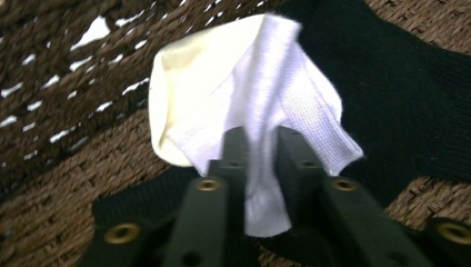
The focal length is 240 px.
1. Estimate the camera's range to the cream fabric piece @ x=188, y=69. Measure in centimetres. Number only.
13.2
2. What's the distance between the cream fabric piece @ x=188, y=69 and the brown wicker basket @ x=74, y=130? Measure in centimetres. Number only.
8.1
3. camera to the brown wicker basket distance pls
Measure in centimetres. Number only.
14.6
